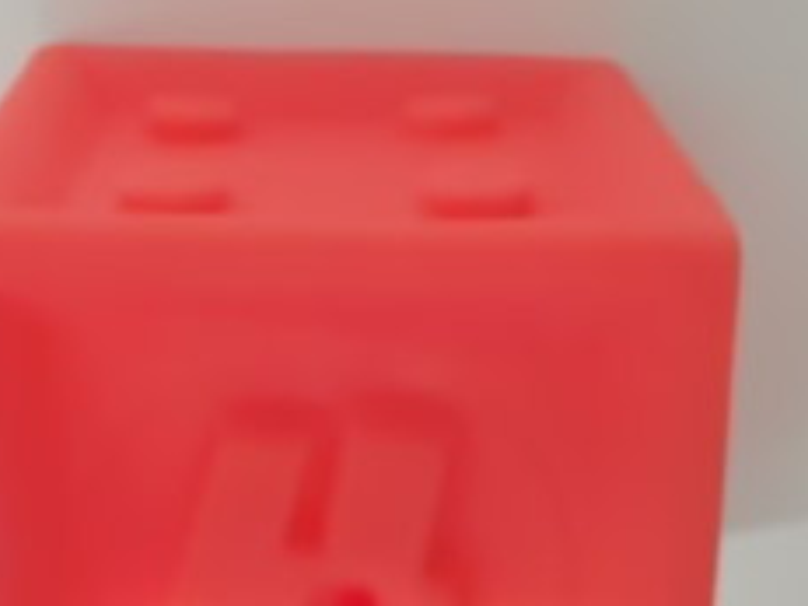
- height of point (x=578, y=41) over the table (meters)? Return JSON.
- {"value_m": 0.000}
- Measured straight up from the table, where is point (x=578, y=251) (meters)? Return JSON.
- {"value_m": 0.049}
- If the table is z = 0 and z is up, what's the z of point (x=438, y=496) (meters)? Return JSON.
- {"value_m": 0.049}
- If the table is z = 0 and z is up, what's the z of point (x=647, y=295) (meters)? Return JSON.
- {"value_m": 0.050}
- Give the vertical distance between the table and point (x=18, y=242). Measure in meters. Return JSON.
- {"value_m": 0.051}
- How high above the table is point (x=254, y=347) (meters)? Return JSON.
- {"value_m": 0.049}
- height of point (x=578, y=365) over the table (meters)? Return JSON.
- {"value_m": 0.050}
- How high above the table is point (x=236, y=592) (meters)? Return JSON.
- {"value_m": 0.050}
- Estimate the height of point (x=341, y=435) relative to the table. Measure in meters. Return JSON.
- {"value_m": 0.049}
